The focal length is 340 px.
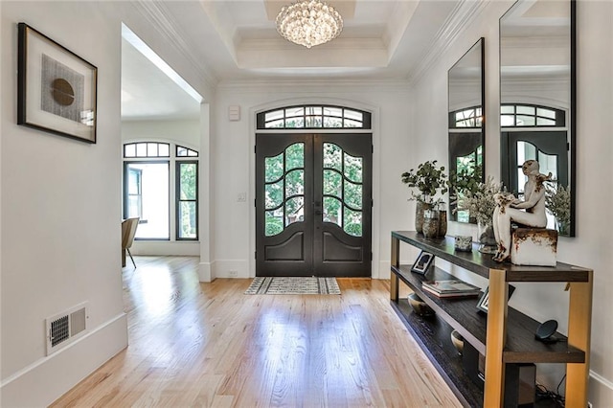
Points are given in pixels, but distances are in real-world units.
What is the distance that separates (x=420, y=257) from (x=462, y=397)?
4.87 feet

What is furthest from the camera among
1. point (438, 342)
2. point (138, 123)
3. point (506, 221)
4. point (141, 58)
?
point (138, 123)

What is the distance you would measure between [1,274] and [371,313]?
2714mm

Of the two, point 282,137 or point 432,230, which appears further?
point 282,137

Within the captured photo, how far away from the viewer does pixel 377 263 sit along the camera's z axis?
4.71 meters

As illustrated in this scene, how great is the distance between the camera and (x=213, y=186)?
183 inches

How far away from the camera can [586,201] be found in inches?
64.0

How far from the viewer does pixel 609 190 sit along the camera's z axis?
1.50 m

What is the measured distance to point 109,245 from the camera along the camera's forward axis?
236 cm

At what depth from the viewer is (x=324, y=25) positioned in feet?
10.1

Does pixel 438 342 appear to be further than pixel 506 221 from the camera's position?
Yes

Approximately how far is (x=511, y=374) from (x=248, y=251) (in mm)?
3635

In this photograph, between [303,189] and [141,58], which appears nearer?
[141,58]

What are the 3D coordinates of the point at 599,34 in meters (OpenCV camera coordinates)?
(1.33, -0.77, 1.56)

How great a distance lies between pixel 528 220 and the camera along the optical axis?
1632 mm

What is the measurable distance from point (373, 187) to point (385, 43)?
179 centimetres

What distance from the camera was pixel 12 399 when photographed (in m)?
1.58

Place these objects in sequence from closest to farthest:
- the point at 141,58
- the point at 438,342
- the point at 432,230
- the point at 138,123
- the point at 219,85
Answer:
the point at 438,342, the point at 432,230, the point at 141,58, the point at 219,85, the point at 138,123

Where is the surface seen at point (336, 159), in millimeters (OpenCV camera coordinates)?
(414, -612, 4707)

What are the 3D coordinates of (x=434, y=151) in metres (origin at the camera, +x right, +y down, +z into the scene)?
(1.39, -0.57, 3.72)

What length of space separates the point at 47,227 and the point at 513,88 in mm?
2823

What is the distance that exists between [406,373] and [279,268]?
2.83 metres

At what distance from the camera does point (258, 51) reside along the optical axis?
13.6 ft
